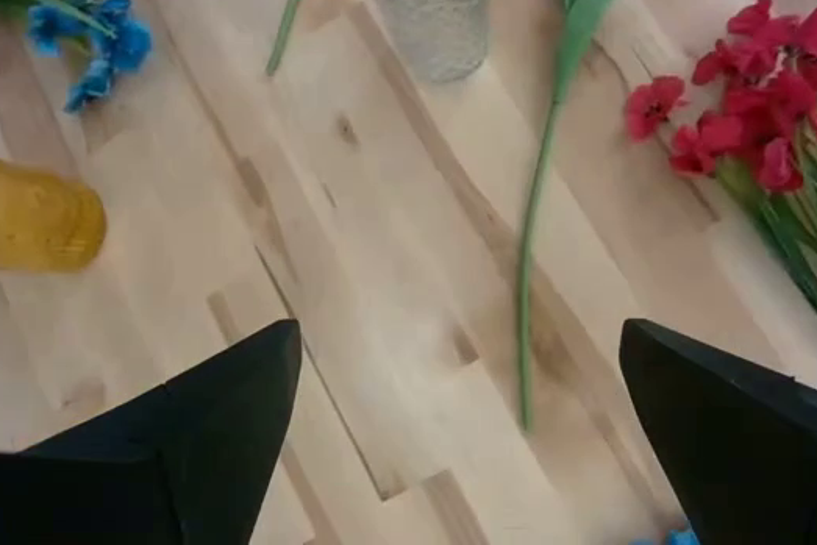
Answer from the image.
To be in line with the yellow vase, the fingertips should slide 0.23 m to the left.
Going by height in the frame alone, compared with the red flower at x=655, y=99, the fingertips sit lower.
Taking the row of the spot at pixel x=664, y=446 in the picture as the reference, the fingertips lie above it.
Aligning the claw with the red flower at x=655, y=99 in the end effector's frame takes 0.11 m to the right and 0.04 m up.
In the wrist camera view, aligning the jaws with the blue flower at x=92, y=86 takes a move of 0.23 m to the left and 0.05 m up.
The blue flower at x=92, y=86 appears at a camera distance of 0.33 m.
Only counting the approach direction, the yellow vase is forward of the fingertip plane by 0.16 m.
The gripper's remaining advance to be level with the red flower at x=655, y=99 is 0.19 m.
